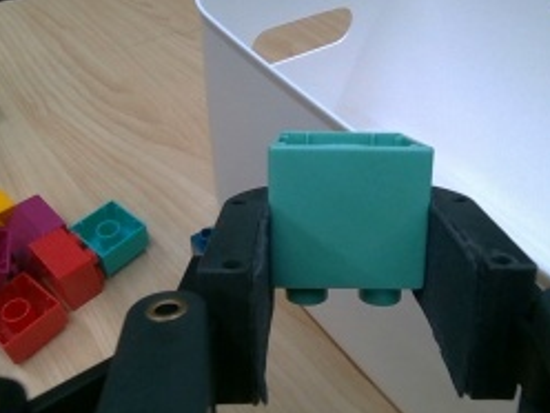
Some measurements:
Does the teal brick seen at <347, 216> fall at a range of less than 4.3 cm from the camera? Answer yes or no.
No.
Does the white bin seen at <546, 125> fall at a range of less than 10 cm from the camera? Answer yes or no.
No.
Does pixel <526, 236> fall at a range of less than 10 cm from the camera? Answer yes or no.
No.
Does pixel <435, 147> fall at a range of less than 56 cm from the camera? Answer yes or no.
Yes.
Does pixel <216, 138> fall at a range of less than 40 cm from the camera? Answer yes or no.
Yes.
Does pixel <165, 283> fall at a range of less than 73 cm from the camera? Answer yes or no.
Yes.
